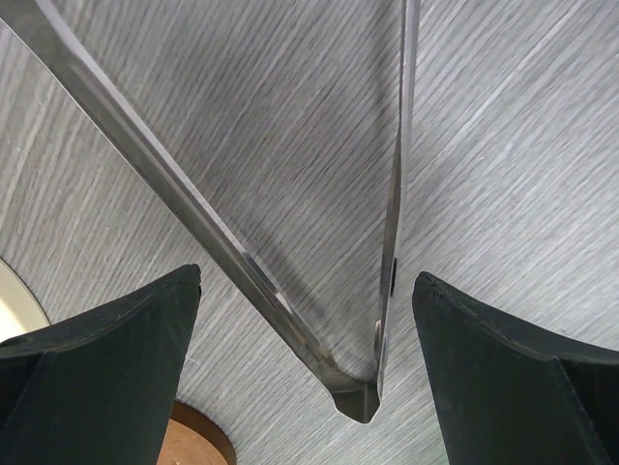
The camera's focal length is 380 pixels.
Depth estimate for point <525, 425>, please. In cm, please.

7.1cm

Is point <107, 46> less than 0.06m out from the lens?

Nope

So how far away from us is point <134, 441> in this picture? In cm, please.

9.7cm

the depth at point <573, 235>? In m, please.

0.154m

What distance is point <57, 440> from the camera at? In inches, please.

2.7in

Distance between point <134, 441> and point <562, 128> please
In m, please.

0.169m

